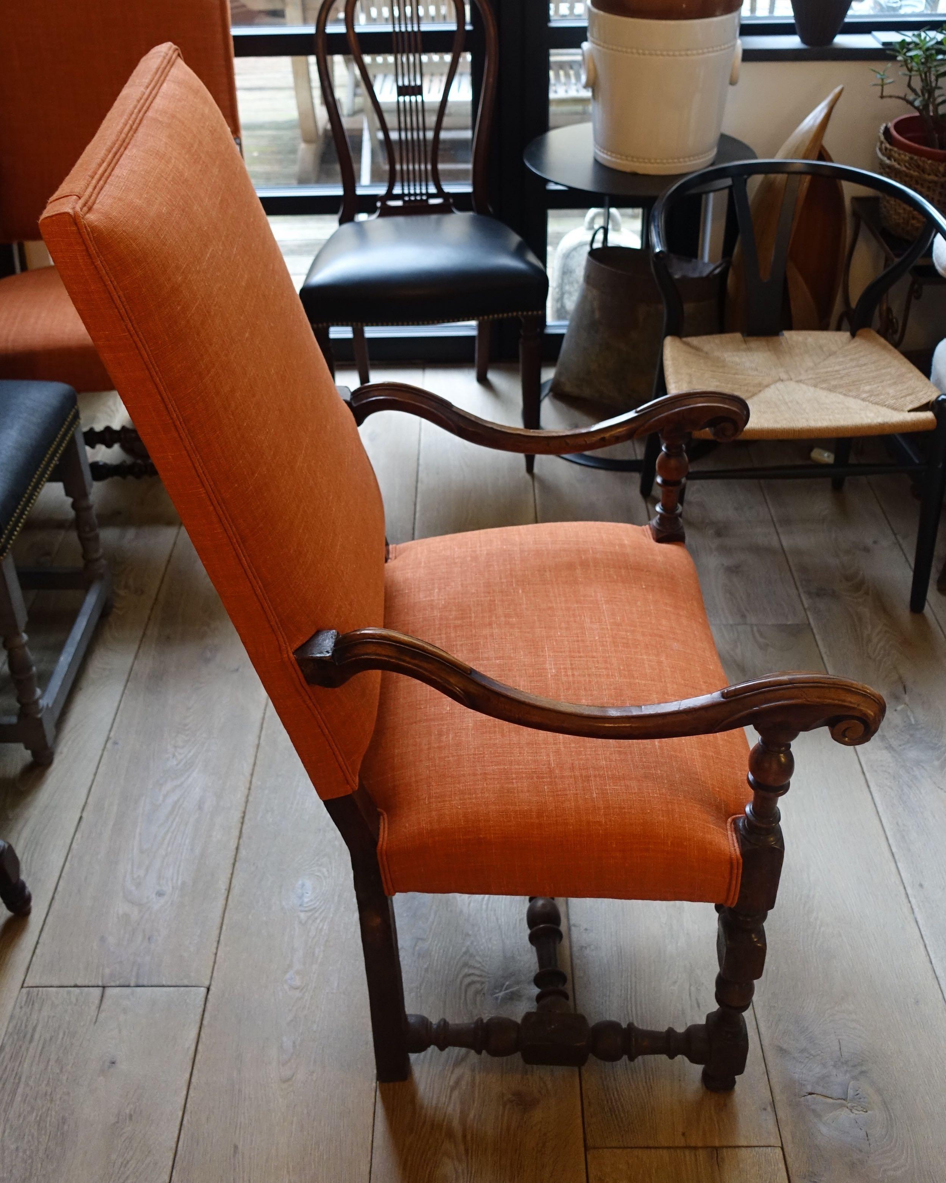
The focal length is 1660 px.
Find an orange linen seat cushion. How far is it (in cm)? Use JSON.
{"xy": [542, 777], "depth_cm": 159.5}
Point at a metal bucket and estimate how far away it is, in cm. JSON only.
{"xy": [629, 324], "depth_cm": 283.4}
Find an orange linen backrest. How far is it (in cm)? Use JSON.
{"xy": [229, 394], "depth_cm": 139.0}
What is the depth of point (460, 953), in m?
1.956
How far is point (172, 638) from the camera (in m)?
2.465
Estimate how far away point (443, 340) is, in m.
3.240
